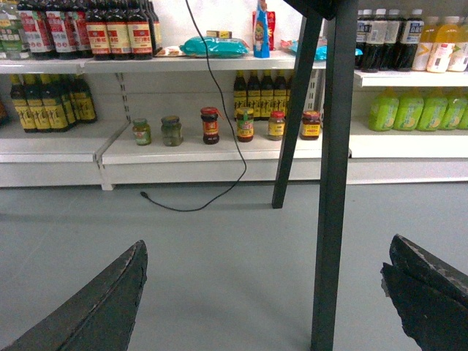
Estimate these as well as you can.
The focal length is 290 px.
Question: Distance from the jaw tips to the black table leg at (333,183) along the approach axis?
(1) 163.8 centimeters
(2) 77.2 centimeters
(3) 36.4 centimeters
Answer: 3

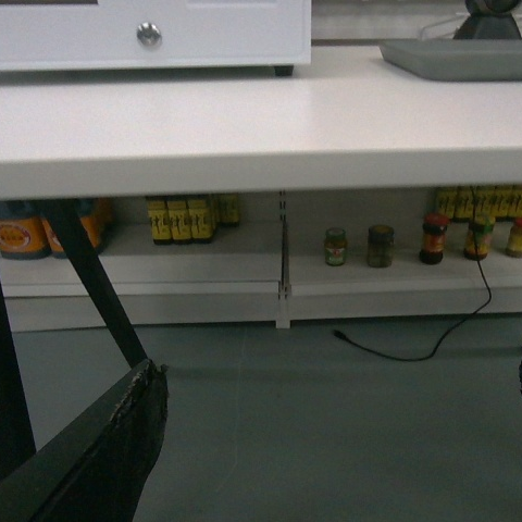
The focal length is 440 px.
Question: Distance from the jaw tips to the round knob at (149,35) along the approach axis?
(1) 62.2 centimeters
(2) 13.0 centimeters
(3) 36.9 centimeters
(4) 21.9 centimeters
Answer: 3

